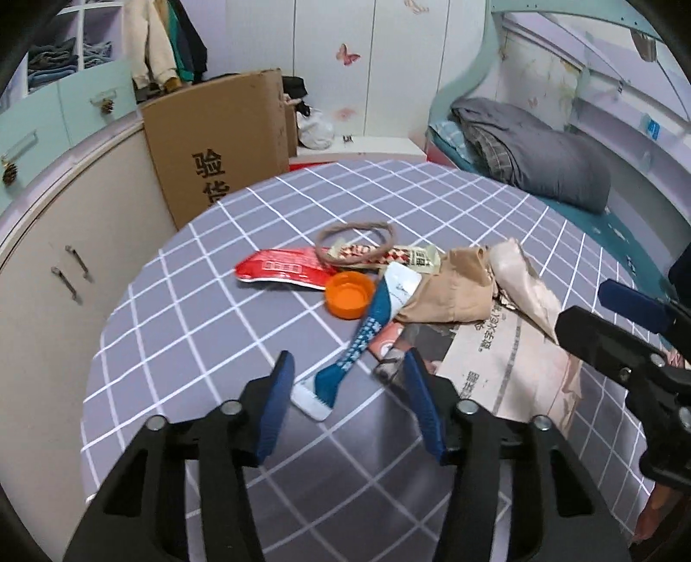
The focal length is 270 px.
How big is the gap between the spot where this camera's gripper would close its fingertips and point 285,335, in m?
0.045

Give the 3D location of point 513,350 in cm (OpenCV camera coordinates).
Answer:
(9.2, 3.4, 12.5)

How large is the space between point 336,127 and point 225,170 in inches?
33.28

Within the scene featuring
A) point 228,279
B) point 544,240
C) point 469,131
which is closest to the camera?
point 228,279

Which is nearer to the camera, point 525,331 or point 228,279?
point 525,331

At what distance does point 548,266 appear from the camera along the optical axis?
0.207 meters

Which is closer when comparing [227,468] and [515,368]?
[227,468]

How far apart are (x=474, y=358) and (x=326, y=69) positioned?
4.962 feet

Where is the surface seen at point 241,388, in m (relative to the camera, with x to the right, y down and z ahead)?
(-0.058, 0.055, 0.132)

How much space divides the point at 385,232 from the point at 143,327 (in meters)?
0.210

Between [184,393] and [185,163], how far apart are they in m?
0.868

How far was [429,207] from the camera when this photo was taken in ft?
0.840

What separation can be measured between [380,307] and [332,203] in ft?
0.469

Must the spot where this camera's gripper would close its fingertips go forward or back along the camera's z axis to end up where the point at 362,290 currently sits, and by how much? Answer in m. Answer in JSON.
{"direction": "forward", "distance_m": 0.035}

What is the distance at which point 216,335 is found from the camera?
6.03 inches

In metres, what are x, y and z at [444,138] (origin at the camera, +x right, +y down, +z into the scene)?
(0.536, -0.832, 1.233)

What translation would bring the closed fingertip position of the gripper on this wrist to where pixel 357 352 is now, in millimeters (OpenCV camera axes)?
(6, 0, 11)

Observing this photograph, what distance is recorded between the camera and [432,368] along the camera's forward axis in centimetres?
12.6

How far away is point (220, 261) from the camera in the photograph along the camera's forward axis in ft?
0.644

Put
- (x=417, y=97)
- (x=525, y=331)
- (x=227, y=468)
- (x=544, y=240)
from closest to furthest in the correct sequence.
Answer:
(x=227, y=468), (x=525, y=331), (x=544, y=240), (x=417, y=97)

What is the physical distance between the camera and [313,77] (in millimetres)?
1074

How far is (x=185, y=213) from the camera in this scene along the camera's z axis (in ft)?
2.774

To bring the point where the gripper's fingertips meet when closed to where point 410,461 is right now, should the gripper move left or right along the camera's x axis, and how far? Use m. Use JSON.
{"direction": "right", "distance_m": 0.031}

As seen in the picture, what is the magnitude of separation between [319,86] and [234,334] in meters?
1.473

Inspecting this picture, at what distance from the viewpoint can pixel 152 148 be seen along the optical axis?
61.9 cm

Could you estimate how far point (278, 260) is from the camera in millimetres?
174

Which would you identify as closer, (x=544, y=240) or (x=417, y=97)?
(x=544, y=240)
